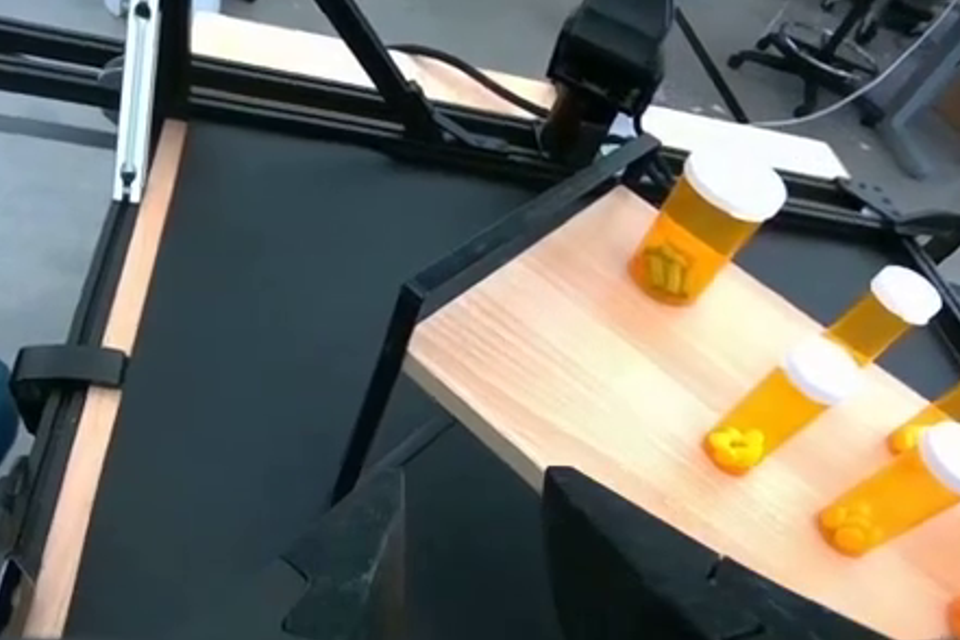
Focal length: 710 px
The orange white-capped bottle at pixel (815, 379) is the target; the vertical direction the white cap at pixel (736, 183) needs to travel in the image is down.
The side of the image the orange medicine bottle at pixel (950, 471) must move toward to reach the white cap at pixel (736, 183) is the left.
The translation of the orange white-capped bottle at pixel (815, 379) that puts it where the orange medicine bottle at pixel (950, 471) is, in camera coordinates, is 36mm right, 30mm down and 17mm back.
